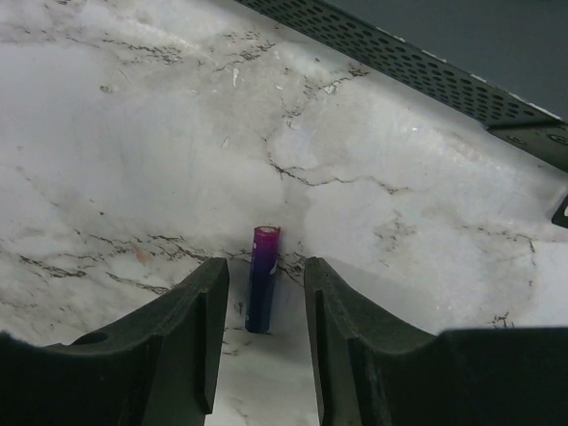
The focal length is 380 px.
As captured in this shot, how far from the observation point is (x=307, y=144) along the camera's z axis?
0.482 feet

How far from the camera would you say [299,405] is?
0.554 ft

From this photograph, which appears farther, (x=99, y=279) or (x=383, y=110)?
(x=99, y=279)

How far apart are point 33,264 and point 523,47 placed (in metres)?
0.196

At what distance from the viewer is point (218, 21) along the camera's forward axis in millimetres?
141

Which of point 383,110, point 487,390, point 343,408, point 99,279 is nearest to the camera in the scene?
point 487,390

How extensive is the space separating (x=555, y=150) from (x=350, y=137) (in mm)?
67

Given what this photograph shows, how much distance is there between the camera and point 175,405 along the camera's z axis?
0.074 m

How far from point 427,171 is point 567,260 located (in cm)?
6.7

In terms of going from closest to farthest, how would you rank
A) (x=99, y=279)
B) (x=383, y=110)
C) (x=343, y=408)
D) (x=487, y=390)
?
(x=487, y=390) < (x=343, y=408) < (x=383, y=110) < (x=99, y=279)

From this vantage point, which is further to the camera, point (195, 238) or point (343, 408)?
point (195, 238)

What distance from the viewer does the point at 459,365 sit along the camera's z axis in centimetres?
3.2

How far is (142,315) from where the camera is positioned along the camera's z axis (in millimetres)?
88

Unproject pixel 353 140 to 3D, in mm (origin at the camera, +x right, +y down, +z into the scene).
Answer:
(26, -28, 145)

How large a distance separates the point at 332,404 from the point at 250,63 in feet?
0.387

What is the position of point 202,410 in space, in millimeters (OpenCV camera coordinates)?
(-22, 52, 99)

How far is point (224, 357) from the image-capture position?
16.7 centimetres

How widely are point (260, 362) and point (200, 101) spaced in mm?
113

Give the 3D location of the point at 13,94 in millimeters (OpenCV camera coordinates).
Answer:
(-109, -48, 151)

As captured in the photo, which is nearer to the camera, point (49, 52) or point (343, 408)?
point (343, 408)

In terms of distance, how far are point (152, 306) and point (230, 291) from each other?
68mm

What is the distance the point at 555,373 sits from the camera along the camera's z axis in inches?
1.25

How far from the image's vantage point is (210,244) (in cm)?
15.7
